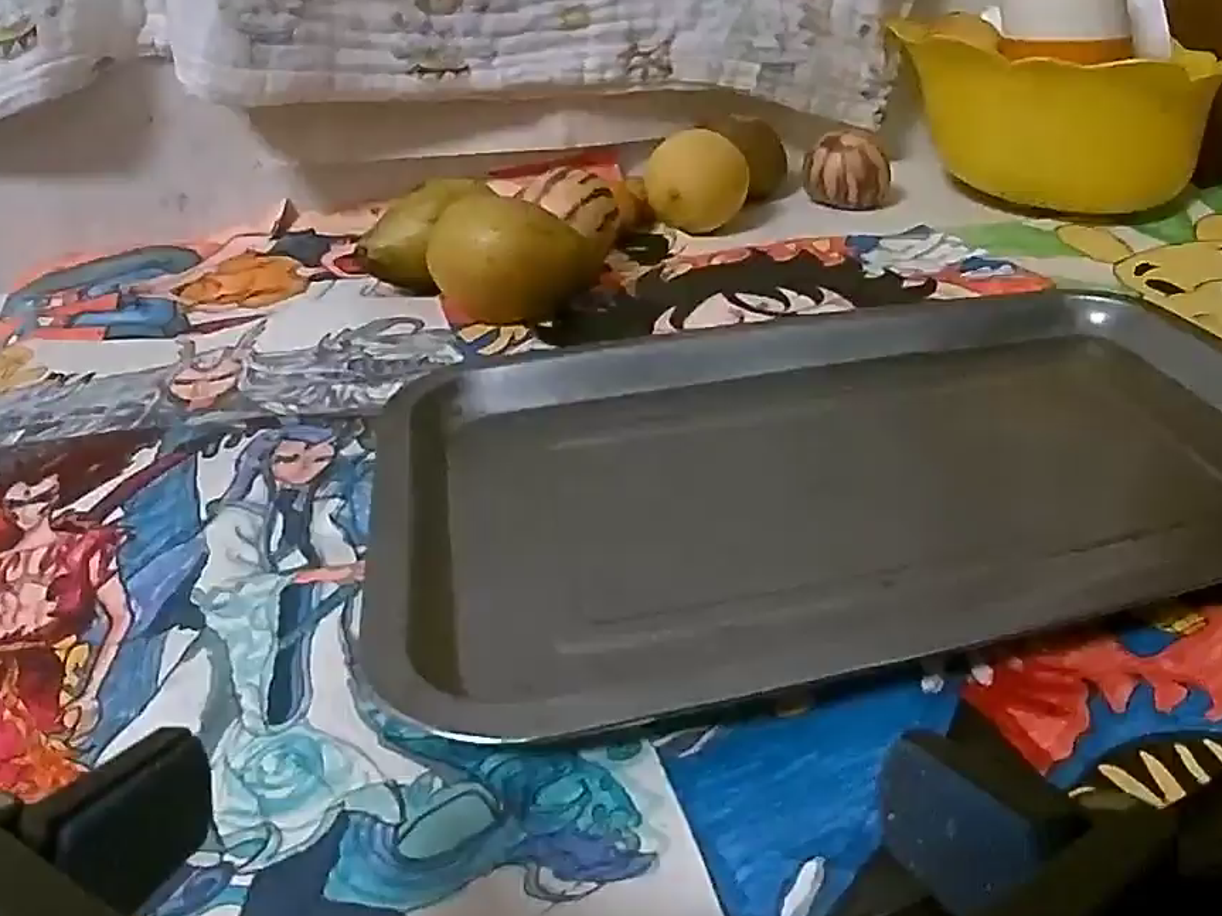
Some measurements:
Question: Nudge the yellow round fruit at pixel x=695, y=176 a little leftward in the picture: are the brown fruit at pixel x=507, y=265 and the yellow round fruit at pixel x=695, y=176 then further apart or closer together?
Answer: Closer together.

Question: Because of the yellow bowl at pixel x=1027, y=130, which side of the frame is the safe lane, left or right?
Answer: Left.

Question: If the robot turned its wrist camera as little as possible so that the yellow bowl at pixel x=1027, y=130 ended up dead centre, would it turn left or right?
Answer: Right.

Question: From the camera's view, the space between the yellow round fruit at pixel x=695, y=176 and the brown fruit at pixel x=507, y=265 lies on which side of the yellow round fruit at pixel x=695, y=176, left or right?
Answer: Left.

